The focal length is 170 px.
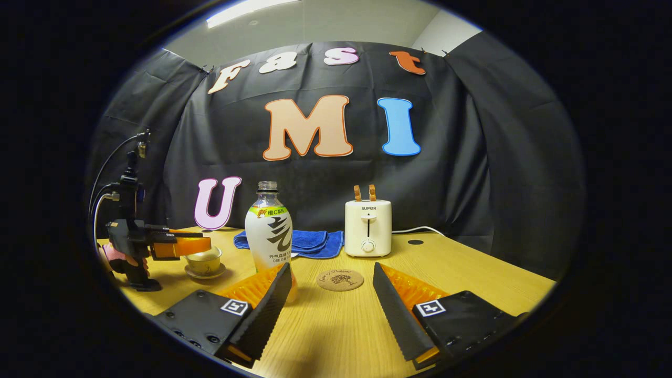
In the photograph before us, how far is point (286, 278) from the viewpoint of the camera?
0.405 ft

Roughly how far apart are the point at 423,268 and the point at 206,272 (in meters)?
0.46

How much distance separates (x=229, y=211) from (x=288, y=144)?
43.4cm

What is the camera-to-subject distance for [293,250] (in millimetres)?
433

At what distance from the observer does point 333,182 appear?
26.32 inches

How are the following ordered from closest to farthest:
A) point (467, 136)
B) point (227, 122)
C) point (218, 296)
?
1. point (218, 296)
2. point (467, 136)
3. point (227, 122)

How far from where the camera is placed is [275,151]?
663 mm

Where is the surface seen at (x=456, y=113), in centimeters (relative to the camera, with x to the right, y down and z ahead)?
(55.5, -41.6, 54.9)

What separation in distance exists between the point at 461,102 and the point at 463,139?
0.778 feet

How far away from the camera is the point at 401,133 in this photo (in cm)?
62.7

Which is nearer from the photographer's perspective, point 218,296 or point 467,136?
point 218,296

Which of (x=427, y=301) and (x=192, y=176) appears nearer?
(x=427, y=301)

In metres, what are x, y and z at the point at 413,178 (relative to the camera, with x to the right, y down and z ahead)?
(0.311, -0.067, 0.620)

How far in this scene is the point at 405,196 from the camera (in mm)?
630

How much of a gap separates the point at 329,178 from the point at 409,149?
356mm

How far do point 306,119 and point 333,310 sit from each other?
72.1 cm

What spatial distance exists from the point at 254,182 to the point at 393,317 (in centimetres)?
73.2

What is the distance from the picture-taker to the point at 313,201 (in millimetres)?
686

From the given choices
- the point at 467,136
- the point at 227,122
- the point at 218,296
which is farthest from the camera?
the point at 227,122

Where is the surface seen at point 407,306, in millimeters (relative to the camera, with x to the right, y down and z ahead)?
(42, 76, 72)

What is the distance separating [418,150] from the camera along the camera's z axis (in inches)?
24.38

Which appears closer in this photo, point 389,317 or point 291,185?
point 389,317

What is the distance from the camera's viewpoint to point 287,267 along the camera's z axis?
0.438ft
